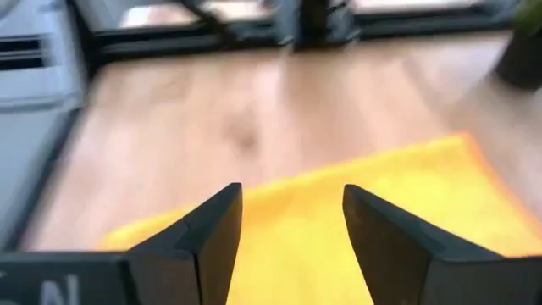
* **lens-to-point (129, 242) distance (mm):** 261
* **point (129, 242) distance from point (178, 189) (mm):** 69
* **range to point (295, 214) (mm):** 281
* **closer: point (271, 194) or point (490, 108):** point (271, 194)
